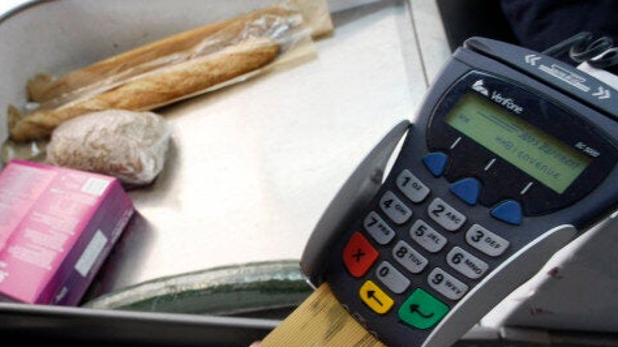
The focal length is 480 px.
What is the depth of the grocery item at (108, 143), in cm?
72.6
